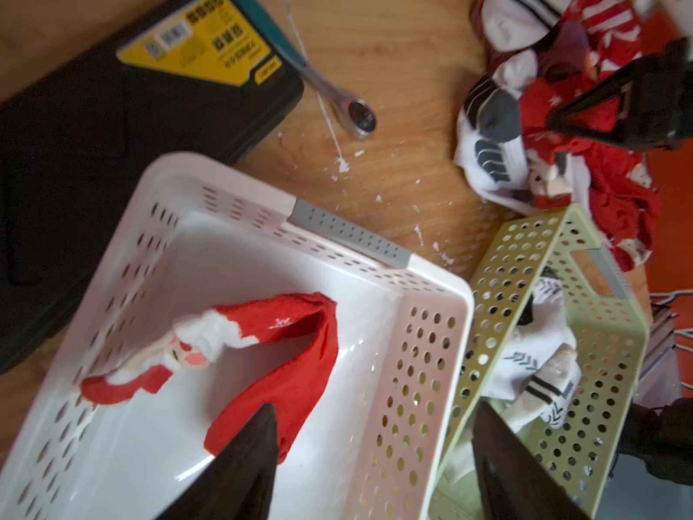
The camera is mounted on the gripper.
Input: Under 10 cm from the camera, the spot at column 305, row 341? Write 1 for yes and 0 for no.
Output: 0
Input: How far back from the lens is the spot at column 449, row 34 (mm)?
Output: Roughly 307 mm.
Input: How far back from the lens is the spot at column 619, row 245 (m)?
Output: The camera is 0.407 m from the spot at column 619, row 245.
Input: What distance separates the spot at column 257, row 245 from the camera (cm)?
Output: 22.9 cm.
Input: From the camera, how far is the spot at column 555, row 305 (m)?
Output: It's about 0.275 m away.
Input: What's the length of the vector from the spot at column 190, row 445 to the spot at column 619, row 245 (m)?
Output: The distance is about 0.575 m.
